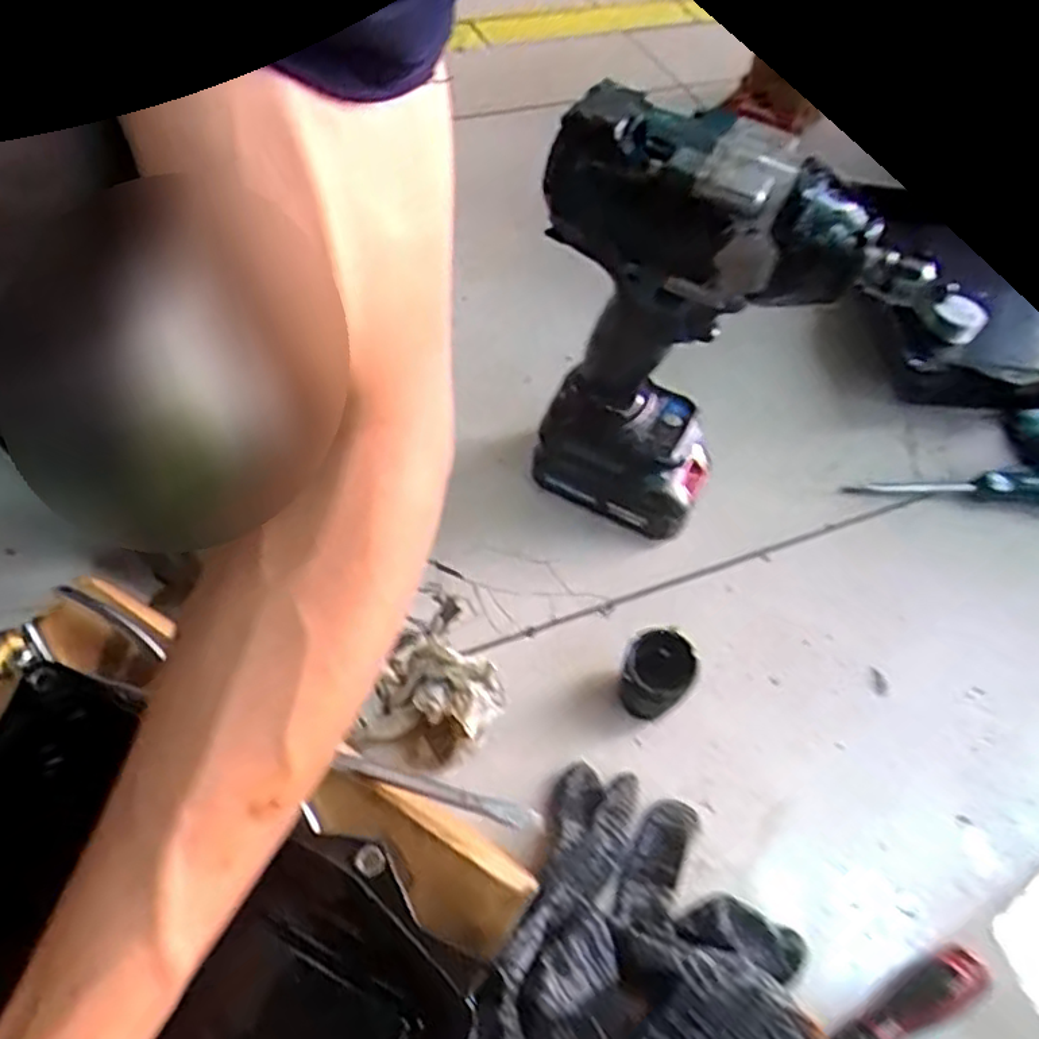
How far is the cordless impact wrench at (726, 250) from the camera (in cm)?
43.8
